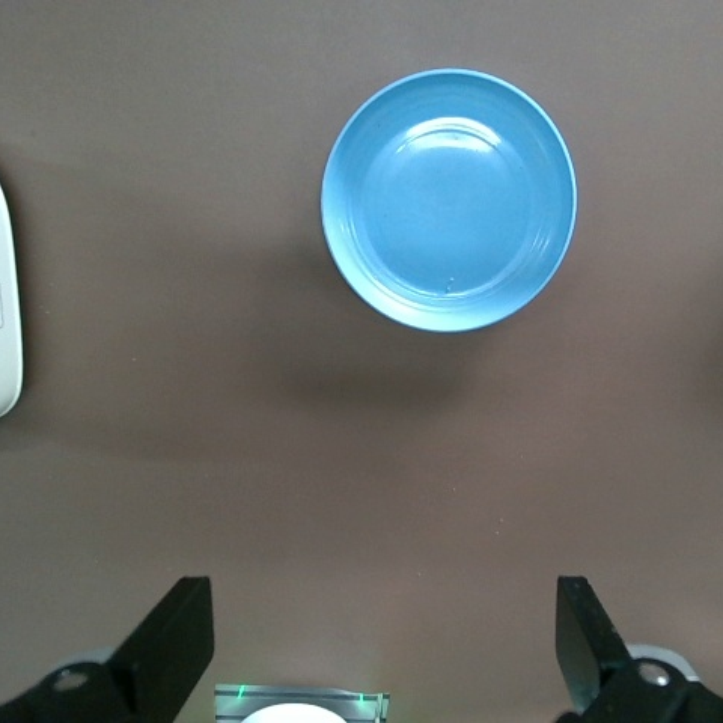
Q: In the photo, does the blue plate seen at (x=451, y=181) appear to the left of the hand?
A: no
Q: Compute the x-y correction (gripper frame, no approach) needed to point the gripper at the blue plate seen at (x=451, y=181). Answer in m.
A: right: 0.031, up: 0.184
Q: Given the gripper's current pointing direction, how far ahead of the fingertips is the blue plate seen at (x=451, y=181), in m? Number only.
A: 0.319
